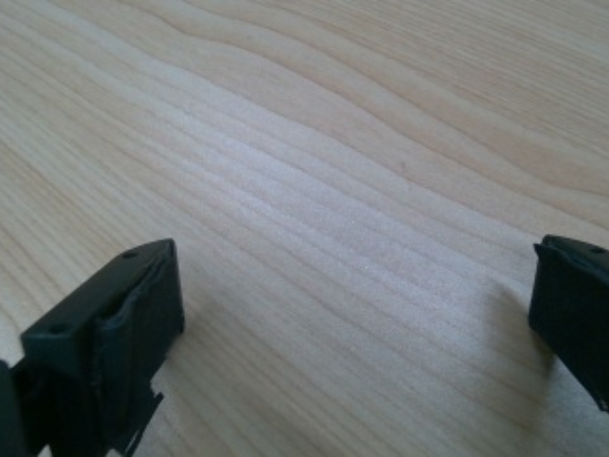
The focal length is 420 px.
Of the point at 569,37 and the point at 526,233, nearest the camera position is the point at 526,233.
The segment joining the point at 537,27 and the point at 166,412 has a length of 17 centimeters.
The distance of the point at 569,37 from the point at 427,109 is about 7 centimeters.
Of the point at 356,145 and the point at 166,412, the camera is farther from the point at 356,145.
